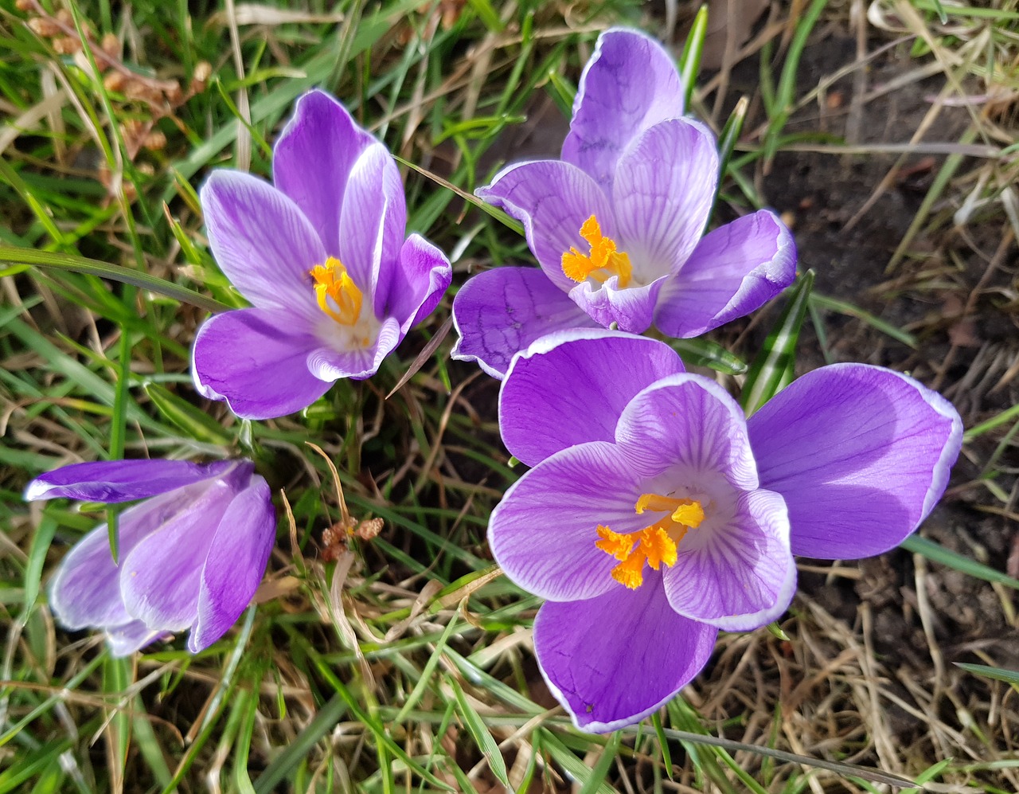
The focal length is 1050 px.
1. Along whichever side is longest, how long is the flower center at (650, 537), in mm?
17 millimeters
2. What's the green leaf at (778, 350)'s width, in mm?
6 millimeters
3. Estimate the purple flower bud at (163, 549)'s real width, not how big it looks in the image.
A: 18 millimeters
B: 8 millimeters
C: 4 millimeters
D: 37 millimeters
D
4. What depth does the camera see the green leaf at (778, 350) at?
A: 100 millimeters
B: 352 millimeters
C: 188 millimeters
C
